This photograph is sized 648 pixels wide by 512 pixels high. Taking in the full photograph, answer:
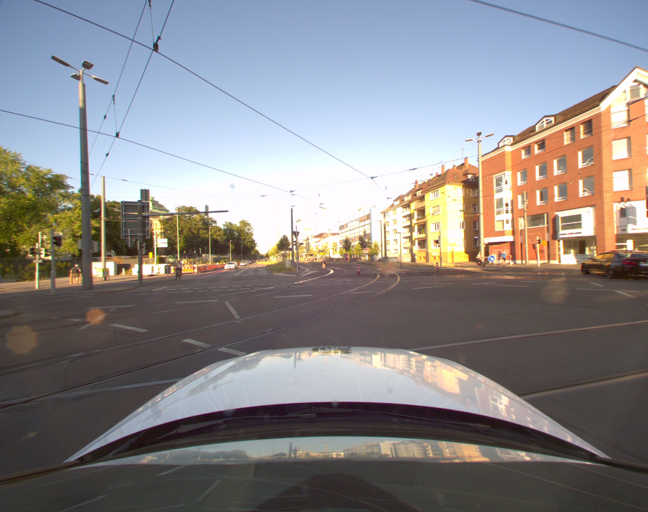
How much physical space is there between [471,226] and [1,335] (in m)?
54.6

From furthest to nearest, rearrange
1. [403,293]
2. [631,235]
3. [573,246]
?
[573,246] > [631,235] > [403,293]

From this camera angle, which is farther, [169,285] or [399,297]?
[169,285]

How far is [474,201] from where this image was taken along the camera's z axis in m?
47.1

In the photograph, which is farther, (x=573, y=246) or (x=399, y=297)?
(x=573, y=246)

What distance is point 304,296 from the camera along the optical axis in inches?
372

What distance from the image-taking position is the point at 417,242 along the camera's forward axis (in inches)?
2158

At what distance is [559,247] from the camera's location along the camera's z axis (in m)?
29.9

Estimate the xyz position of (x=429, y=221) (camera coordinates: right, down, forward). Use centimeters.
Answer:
(2099, -673, 5029)

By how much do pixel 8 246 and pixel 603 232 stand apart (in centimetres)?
8604

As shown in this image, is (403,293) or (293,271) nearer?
(403,293)

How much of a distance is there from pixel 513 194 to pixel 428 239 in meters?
17.7

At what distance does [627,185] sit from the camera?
25.1m

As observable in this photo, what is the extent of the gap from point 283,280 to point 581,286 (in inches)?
600

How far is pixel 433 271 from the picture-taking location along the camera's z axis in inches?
812

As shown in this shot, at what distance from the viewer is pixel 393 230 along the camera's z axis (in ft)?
228

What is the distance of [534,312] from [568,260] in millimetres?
33586

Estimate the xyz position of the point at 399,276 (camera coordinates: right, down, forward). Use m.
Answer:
(5.05, 1.52, 17.28)

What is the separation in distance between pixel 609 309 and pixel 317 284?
10971 mm

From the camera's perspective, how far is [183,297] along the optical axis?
1056 cm

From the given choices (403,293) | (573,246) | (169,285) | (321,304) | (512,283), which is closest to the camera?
(321,304)

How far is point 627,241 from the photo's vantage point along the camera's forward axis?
26737 millimetres

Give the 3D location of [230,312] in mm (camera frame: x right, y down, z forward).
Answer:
(-2861, 1659, 7072)
